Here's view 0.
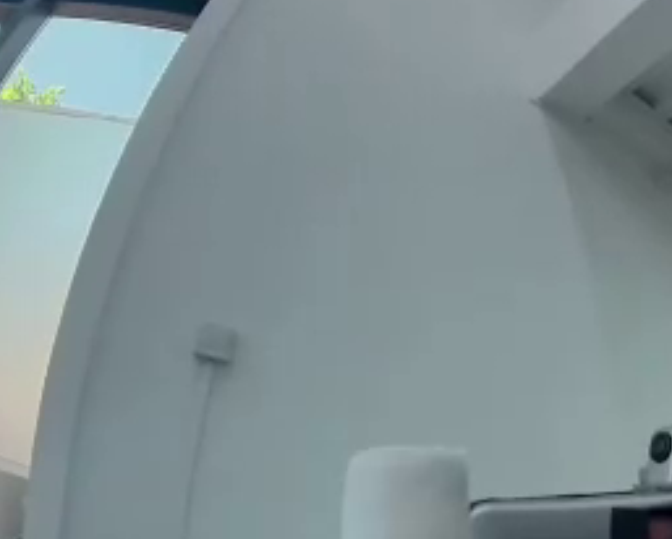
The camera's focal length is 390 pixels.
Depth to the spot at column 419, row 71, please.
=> Approx. 1.25 m.
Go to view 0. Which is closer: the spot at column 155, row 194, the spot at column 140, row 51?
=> The spot at column 155, row 194.
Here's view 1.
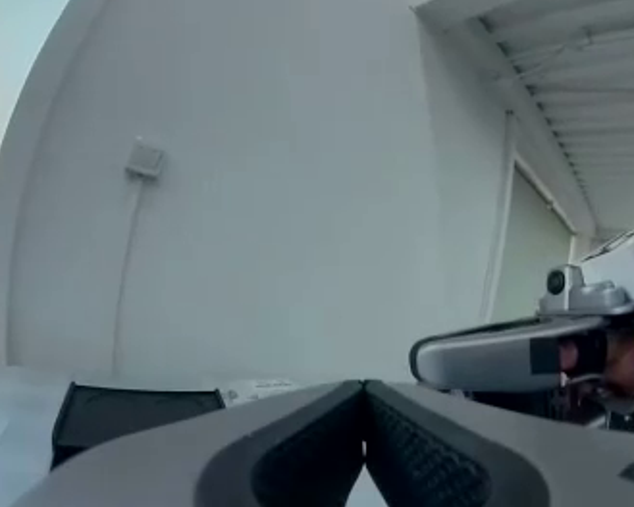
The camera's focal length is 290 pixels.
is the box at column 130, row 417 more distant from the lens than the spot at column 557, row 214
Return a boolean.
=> False
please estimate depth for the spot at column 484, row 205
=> Approx. 1.54 m.
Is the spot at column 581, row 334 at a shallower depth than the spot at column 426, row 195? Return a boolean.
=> True
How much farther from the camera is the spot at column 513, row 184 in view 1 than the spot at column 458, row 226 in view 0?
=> 0.89 m.
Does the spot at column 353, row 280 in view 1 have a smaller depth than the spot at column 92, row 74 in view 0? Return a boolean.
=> True
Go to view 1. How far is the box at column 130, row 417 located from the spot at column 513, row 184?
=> Approx. 2.59 m.
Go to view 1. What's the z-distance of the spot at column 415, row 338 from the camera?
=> Approx. 1.32 m.
